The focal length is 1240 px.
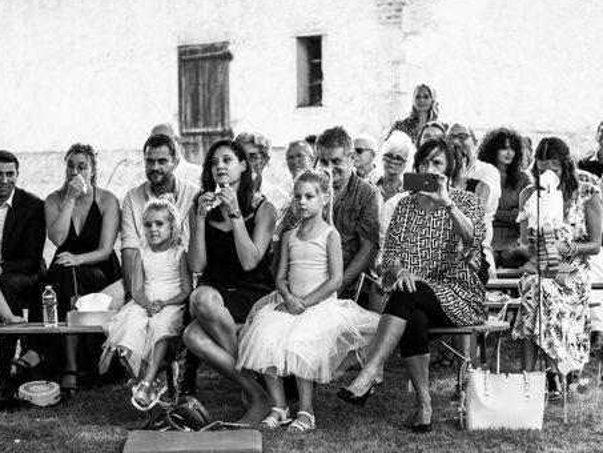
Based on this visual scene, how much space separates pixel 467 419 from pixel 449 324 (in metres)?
0.57

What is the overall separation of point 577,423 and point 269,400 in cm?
156

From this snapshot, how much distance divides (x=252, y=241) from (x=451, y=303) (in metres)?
1.19

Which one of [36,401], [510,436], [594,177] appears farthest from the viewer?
[594,177]

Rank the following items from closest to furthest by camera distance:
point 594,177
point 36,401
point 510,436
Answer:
point 510,436
point 36,401
point 594,177

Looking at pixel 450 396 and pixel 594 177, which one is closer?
pixel 450 396

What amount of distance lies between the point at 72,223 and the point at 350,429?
2.55 meters

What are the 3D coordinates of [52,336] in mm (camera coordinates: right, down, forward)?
(-1483, 654, 7384)

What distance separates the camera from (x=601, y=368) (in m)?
7.48

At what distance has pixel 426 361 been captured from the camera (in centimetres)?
623

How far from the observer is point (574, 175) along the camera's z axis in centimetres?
714

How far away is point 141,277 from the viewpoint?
274 inches

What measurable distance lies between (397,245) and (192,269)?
1151 mm

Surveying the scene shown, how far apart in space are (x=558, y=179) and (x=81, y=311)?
279 cm

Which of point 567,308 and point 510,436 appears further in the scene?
point 567,308

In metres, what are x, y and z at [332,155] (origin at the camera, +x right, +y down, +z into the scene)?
(0.18, -0.42, 7.30)

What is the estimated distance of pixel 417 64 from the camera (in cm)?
1762

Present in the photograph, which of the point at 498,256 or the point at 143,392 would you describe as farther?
the point at 498,256

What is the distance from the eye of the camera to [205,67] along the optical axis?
19610 mm

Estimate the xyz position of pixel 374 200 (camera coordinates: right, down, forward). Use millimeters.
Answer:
(431, -153, 7298)

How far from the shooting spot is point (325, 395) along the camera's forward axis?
276 inches

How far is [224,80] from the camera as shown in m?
19.4

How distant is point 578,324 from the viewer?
273 inches
